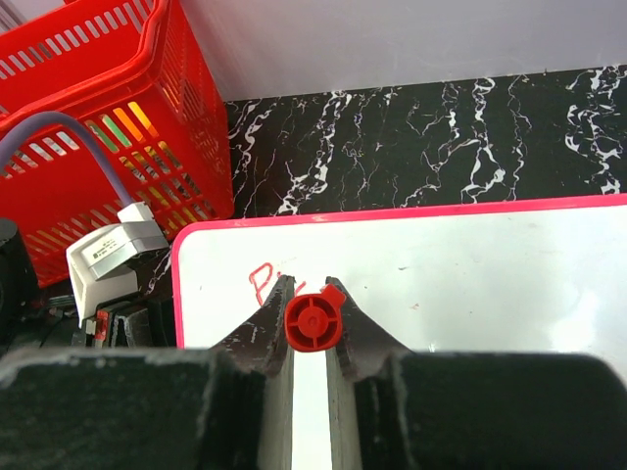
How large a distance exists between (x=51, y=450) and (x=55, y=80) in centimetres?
71.6

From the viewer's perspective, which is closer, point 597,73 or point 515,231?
point 515,231

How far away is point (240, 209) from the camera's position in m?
0.53

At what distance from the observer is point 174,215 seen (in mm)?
488

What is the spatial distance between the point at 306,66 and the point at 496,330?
519 millimetres

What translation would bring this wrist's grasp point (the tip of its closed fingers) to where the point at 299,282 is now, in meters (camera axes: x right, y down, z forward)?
(-0.009, 0.007, 0.089)

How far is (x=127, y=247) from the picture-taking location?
24.9 cm

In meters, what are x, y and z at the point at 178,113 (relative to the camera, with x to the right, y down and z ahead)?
(-0.143, -0.130, 0.393)

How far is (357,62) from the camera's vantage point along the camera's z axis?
56.8 cm

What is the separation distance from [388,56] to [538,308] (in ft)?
1.52

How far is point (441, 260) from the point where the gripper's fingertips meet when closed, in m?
0.09

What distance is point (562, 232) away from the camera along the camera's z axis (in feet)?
0.62

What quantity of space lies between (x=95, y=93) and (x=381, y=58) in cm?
39.0

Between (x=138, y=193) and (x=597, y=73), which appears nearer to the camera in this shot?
(x=138, y=193)

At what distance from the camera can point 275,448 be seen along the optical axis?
0.07 meters

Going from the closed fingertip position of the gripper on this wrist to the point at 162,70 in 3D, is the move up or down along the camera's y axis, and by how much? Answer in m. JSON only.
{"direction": "up", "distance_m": 0.173}

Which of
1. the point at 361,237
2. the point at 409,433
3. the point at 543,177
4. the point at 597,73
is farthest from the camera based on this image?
the point at 597,73

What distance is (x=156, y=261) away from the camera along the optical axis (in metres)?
0.52

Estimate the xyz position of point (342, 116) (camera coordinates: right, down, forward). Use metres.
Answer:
(0.038, -0.186, 0.580)

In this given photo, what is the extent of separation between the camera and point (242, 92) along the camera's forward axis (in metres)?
0.67

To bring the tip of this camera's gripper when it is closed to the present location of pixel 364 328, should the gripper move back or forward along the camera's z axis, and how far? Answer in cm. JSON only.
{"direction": "back", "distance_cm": 5.6}

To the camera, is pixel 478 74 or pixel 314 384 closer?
pixel 314 384

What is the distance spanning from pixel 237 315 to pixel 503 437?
0.24m

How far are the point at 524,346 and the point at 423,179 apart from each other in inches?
11.67

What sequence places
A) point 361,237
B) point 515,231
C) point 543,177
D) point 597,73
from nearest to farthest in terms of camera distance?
point 515,231 < point 361,237 < point 543,177 < point 597,73

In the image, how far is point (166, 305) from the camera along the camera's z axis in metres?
0.29

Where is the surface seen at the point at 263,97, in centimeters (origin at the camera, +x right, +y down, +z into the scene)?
(-9.5, -24.8, 66.8)
